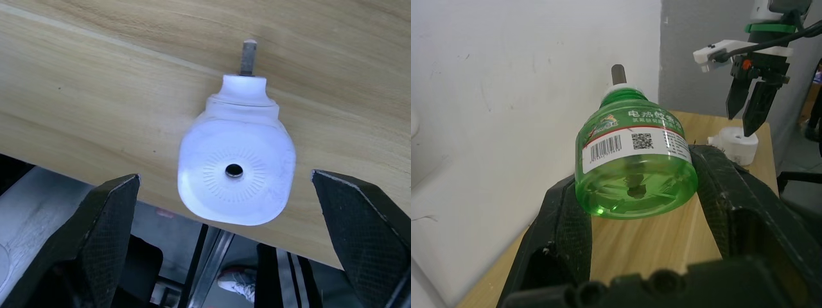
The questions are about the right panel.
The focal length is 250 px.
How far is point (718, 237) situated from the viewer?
73 millimetres

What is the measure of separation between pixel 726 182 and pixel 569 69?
1.149 ft

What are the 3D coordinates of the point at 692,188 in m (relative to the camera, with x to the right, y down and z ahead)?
(0.025, 0.012, 0.083)

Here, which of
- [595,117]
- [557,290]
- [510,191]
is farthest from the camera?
[510,191]

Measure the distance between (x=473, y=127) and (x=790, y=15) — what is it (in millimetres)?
351

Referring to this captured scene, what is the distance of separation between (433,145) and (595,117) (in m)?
0.21

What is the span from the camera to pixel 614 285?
61 mm

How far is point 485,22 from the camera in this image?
0.817 feet

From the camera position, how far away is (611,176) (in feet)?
0.26

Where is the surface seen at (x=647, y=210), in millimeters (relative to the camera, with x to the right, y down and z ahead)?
(11, 21, 95)

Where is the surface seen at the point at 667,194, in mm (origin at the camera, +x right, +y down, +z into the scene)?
(17, 14, 87)

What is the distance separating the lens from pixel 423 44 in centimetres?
20.6

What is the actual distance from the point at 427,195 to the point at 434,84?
102 millimetres

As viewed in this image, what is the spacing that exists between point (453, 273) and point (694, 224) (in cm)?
29.1

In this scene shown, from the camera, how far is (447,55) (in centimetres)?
22.4

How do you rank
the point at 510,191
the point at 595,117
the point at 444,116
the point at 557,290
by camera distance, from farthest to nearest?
the point at 510,191
the point at 444,116
the point at 595,117
the point at 557,290

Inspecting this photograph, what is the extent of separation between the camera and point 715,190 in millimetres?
67

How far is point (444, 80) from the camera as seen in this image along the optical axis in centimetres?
22.7

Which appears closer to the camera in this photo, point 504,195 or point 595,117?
point 595,117

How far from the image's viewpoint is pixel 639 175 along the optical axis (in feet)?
0.26

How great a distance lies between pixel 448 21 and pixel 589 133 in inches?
8.60

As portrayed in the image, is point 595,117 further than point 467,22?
No

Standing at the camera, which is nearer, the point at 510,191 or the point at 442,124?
the point at 442,124
